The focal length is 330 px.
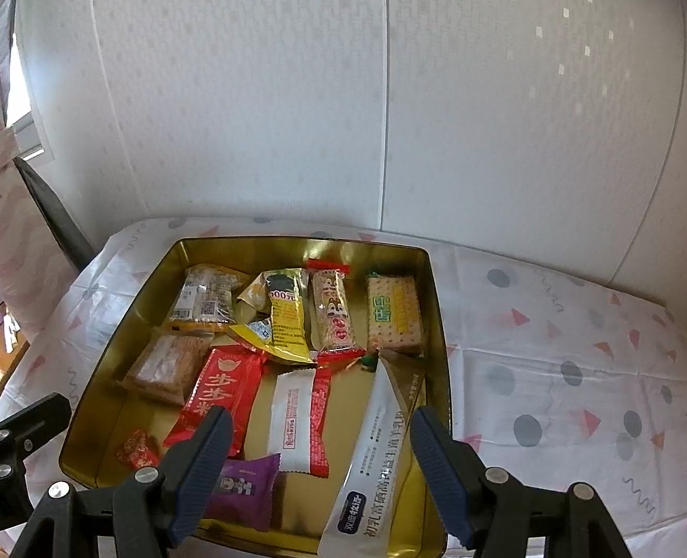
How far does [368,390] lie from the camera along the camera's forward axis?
0.865ft

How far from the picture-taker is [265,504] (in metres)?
0.17

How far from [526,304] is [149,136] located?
0.56 metres

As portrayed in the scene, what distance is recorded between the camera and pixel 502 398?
25.1 cm

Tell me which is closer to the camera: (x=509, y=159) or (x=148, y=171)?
(x=509, y=159)

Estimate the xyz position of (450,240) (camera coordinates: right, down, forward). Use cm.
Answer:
(14.8, -5.5, 43.1)

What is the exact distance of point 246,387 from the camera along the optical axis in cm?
24.7

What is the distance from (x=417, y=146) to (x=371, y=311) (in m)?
0.21

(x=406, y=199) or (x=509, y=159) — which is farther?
(x=406, y=199)

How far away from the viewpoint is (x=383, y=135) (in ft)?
1.18

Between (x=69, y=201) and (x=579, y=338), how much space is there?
35.34 inches

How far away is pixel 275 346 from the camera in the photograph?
0.26 metres

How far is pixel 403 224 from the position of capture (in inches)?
17.02

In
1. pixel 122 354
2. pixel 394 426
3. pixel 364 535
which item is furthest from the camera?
pixel 122 354

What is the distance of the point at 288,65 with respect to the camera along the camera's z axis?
1.037 feet

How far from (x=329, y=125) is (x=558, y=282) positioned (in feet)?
1.17

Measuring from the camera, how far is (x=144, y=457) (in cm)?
18.5

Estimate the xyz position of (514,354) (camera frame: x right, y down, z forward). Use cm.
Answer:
(17.3, 7.0, 28.7)

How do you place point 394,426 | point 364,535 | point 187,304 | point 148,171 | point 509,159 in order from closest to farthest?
1. point 364,535
2. point 394,426
3. point 187,304
4. point 509,159
5. point 148,171

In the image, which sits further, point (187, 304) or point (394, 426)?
point (187, 304)

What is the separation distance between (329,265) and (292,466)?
8.27 inches

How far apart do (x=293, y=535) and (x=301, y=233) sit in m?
0.35

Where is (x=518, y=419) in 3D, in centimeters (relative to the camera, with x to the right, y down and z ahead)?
(15.7, 11.7, 23.4)
